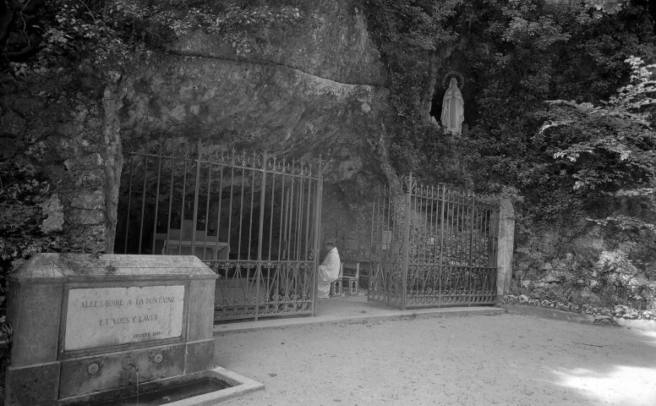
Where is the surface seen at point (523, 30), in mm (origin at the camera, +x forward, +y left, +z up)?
(11672, -5236, 4603)

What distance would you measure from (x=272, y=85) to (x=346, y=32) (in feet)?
7.74

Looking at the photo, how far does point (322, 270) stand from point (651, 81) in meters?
8.61

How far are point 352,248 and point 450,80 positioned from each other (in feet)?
20.5

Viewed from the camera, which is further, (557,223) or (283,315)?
(557,223)

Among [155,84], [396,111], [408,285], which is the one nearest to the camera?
[155,84]

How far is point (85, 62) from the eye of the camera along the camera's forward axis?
17.5ft

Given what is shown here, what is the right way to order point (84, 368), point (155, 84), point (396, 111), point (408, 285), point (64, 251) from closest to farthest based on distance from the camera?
1. point (84, 368)
2. point (64, 251)
3. point (155, 84)
4. point (408, 285)
5. point (396, 111)

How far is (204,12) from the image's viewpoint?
22.5 feet

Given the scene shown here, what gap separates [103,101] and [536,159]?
34.1 feet

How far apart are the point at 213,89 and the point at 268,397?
507 cm

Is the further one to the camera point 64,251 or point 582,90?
point 582,90

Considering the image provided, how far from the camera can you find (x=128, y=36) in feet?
20.4

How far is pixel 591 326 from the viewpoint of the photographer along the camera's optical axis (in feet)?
29.4

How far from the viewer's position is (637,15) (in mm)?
11094

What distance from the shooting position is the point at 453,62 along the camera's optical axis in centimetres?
1364

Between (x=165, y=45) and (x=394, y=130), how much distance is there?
6148mm

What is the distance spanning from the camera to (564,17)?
11727 mm

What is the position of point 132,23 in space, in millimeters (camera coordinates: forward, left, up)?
(6184, 2774, 2546)

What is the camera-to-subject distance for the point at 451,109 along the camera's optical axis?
43.5 feet

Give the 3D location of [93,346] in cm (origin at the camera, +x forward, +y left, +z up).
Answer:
(364, 196, -120)

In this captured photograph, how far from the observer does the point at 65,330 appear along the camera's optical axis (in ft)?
11.4

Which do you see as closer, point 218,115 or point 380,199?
point 218,115
